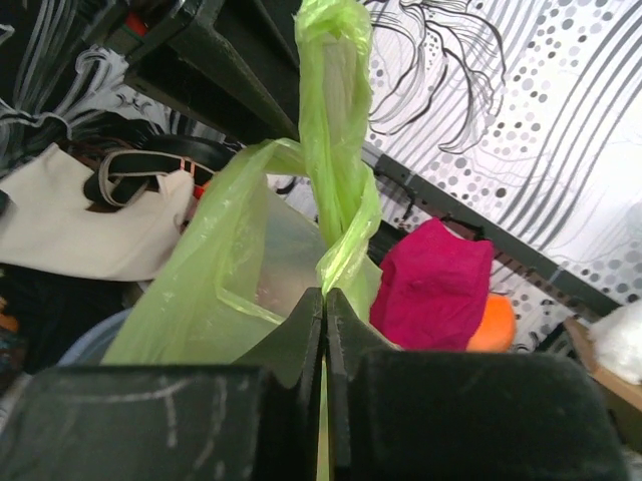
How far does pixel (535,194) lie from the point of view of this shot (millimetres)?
Roughly 600 millimetres from the viewpoint.

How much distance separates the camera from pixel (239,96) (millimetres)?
Close to 155 millimetres.

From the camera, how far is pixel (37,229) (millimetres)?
548 millimetres from the camera.

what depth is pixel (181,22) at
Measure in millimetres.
Roughly 123 millimetres from the viewpoint.

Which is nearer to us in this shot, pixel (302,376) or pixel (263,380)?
It's pixel (263,380).

